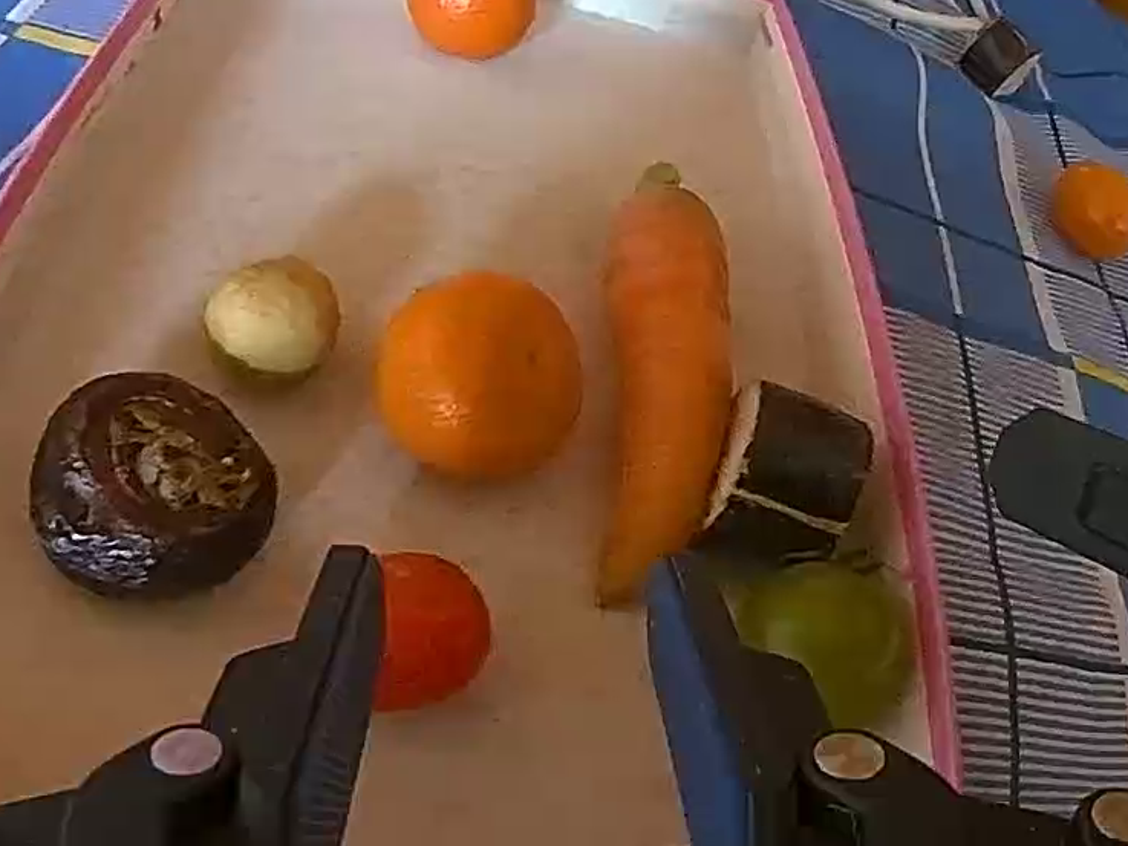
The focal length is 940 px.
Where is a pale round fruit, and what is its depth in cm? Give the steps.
Position in the image: (271, 317)
Opposite edges: (208, 339), (338, 307)
Span in the image = √((338 - 208)² + (339 - 307)²) = 134 px
True span ≈ 2.6 cm
Distance = focal length · true span / span in the image = 940 · 2.6 / 134 = 18.2 cm
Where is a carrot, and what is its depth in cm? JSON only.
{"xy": [669, 348], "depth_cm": 18.9}
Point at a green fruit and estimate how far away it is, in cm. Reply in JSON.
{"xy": [834, 631], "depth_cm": 15.1}
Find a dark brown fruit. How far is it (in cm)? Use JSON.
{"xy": [153, 485], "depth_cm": 14.4}
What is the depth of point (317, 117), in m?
0.245
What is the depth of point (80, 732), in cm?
13.5
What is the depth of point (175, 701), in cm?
14.3
